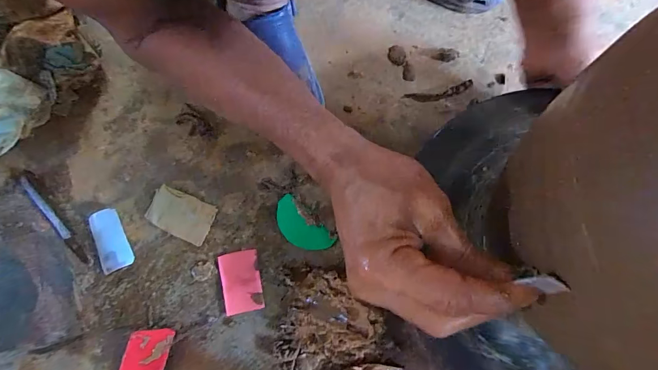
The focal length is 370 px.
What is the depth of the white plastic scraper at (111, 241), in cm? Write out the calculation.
Endpoints: (100, 209), (120, 269)
Physical size ≈ 7.8 cm
Apparent size = sqrt((120 - 100)^2 + (269 - 209)^2) = 63 px
Distance from the camera = focal length * physical size / apparent size = 370 * 7.8 / 63 = 45.8 cm
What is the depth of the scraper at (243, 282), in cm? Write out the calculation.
Endpoints: (235, 251), (246, 312)
Physical size ≈ 7.5 cm
Apparent size = sqrt((246 - 235)^2 + (312 - 251)^2) = 62 px
Distance from the camera = focal length * physical size / apparent size = 370 * 7.5 / 62 = 44.8 cm
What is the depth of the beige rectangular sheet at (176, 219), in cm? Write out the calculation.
Endpoints: (151, 201), (211, 227)
Physical size ≈ 8.2 cm
Apparent size = sqrt((211 - 151)^2 + (227 - 201)^2) = 65 px
Distance from the camera = focal length * physical size / apparent size = 370 * 8.2 / 65 = 46.7 cm
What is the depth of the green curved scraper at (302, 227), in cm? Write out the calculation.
Endpoints: (279, 199), (330, 248)
Physical size ≈ 8.7 cm
Apparent size = sqrt((330 - 279)^2 + (248 - 199)^2) = 71 px
Distance from the camera = focal length * physical size / apparent size = 370 * 8.7 / 71 = 45.3 cm
